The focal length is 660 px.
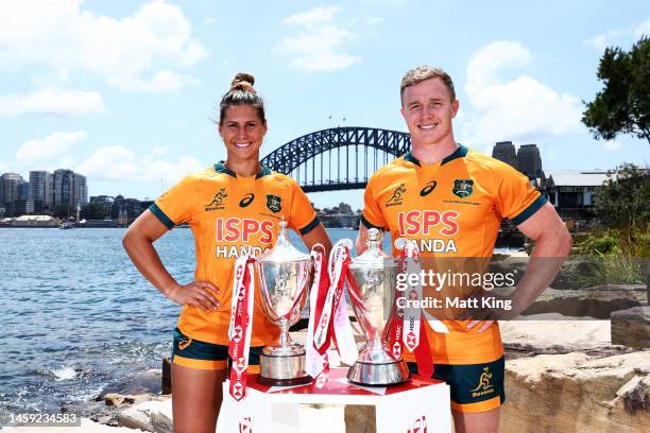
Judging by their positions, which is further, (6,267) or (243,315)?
(6,267)

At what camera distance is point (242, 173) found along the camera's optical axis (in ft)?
9.21

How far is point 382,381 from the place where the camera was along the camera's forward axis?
2062 mm

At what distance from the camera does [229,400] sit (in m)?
2.12

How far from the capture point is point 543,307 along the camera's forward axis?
753cm

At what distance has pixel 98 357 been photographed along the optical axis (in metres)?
14.2

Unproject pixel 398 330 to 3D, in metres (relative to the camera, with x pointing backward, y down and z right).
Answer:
(-2.19, 0.38, 0.25)

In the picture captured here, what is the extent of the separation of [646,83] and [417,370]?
76.8 feet

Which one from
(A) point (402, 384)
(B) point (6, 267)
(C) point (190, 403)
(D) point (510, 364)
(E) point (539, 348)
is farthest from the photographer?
(B) point (6, 267)

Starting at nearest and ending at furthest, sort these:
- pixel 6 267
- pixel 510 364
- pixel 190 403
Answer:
pixel 190 403 < pixel 510 364 < pixel 6 267

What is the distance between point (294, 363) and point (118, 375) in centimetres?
1092

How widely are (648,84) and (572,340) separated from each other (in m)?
20.4

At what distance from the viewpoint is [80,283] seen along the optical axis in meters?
35.0

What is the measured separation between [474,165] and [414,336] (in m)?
0.71

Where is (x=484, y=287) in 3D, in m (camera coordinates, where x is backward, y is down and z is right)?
(-2.39, 0.26, 0.58)

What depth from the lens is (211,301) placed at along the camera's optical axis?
2.58 meters

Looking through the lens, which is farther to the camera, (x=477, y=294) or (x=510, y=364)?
(x=510, y=364)

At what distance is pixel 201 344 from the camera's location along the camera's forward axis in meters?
2.62

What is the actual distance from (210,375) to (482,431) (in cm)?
107

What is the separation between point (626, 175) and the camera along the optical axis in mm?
22359

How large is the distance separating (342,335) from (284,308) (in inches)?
9.2

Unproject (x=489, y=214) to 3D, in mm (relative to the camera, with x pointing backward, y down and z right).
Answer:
(-2430, -6, 608)

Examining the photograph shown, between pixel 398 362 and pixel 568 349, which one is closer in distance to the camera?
pixel 398 362
